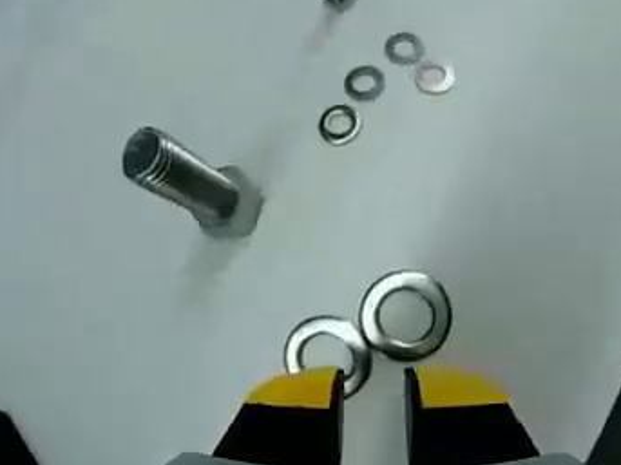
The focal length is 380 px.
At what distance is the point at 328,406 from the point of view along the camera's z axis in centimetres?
9.1

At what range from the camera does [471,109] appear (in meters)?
0.16

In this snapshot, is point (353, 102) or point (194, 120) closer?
point (353, 102)

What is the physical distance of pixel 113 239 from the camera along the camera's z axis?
197 millimetres

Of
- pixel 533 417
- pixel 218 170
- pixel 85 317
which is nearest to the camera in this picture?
pixel 533 417

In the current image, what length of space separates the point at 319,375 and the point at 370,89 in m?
0.13

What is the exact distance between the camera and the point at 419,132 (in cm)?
16.2

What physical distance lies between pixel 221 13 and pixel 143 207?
0.13 m

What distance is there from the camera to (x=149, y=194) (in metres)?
0.20

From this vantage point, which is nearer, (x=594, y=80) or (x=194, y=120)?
(x=594, y=80)

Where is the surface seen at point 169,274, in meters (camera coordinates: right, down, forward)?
(-0.071, 0.022, 0.183)

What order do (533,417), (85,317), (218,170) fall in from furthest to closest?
(85,317) → (218,170) → (533,417)

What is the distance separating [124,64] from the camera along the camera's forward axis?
224mm

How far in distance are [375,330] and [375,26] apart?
0.15 metres

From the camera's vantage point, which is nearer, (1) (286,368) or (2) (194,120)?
(1) (286,368)

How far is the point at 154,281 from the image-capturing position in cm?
18.5

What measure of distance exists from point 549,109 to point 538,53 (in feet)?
0.11

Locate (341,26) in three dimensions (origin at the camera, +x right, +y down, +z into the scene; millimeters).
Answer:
(14, -110, 183)

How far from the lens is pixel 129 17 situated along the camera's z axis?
23.5 centimetres

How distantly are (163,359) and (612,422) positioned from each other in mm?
214

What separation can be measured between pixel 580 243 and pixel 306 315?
0.12m

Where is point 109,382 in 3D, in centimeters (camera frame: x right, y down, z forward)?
(-11.6, 8.6, 18.4)

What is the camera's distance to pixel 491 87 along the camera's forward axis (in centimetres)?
15.6
